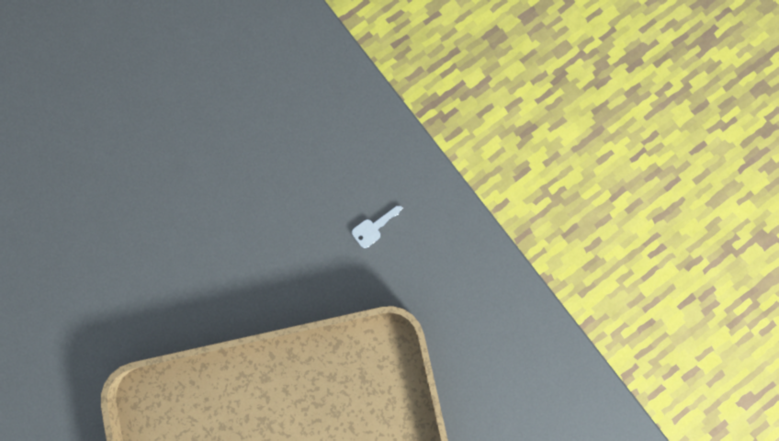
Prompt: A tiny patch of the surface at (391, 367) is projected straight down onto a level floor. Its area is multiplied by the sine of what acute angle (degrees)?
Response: 90

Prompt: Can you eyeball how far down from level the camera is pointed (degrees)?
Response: 83

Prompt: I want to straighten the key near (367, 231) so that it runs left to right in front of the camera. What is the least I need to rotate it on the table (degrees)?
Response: 37

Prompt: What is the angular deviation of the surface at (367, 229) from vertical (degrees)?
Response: 90

